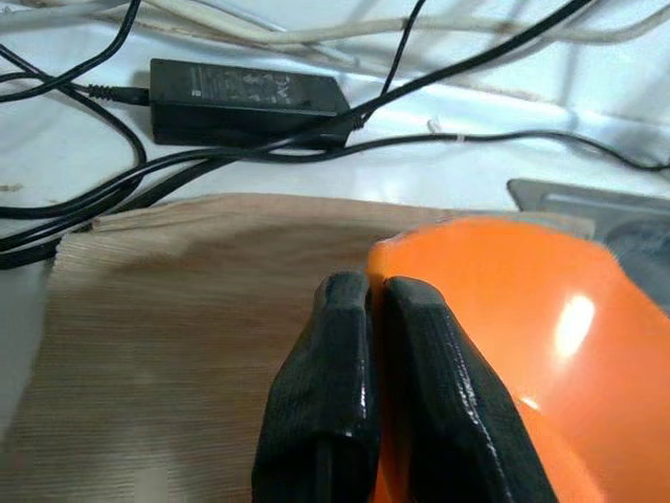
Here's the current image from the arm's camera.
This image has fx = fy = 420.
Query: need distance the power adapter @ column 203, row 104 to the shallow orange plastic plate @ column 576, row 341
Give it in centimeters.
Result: 24.2 centimeters
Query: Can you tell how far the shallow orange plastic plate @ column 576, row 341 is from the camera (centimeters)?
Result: 19.0 centimeters
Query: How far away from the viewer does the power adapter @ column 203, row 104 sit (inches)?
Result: 10.2 inches
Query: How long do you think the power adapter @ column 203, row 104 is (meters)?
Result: 0.124 meters
